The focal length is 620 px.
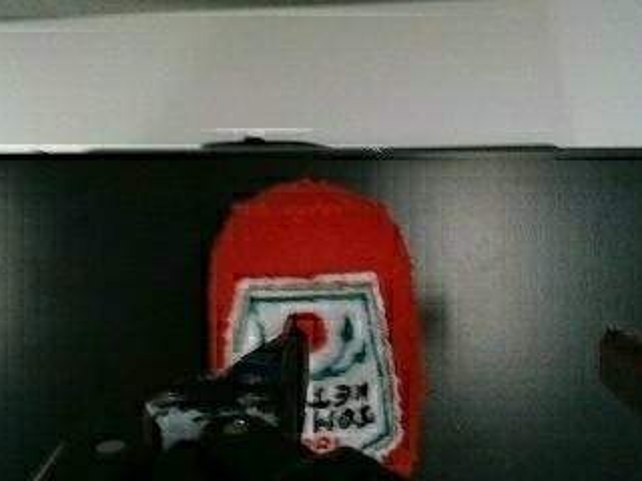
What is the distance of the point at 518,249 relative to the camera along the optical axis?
0.263 metres

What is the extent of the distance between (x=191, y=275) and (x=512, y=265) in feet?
0.444

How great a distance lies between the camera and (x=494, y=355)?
263 millimetres

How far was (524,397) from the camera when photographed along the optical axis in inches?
10.32

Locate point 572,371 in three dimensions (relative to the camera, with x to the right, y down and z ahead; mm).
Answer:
(106, 55, 261)

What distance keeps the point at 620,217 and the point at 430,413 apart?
0.116 meters

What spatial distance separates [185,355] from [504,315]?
0.135 metres

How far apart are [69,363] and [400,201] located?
154 millimetres

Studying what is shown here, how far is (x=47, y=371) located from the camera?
0.857ft

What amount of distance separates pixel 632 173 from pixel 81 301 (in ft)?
0.783

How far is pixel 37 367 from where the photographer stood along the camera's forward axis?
26.2 cm

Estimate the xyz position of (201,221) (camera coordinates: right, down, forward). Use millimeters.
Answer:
(-49, -8, 257)

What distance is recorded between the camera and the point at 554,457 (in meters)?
0.261

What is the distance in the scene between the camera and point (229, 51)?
316mm

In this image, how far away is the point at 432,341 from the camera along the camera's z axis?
26.3cm

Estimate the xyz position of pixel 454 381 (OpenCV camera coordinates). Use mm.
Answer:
(57, 60, 263)

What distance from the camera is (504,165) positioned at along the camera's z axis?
0.264 metres
